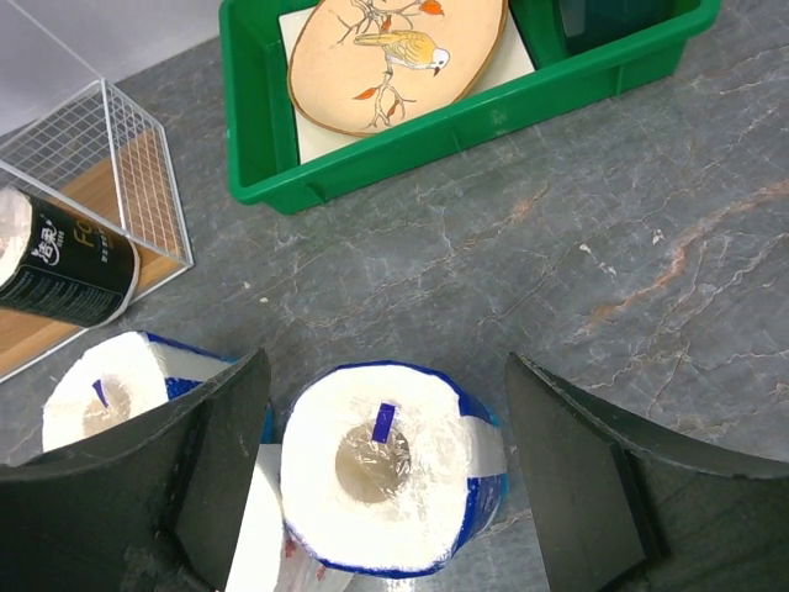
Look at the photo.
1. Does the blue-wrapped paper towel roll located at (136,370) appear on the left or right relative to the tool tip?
Left
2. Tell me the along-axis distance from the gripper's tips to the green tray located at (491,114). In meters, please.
Roughly 0.254 m
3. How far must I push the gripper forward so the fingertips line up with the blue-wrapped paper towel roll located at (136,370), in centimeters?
Roughly 8.1 cm
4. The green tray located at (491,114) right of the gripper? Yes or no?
Yes
